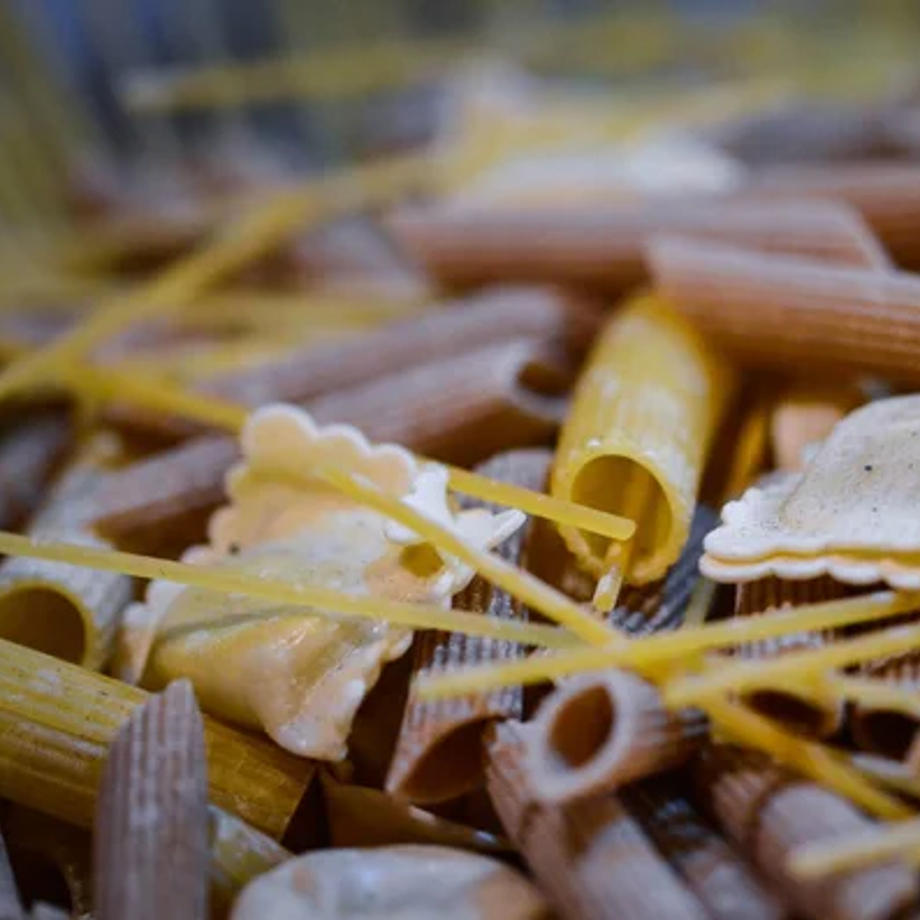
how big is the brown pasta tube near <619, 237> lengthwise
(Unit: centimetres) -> That's around 5cm.
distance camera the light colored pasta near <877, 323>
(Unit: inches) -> Its depth is about 7in.
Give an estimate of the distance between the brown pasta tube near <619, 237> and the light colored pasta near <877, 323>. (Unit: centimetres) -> Around 4cm.
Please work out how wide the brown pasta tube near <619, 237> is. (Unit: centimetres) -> My estimate is 1cm.
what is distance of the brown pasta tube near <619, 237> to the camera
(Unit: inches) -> The depth is 8in.
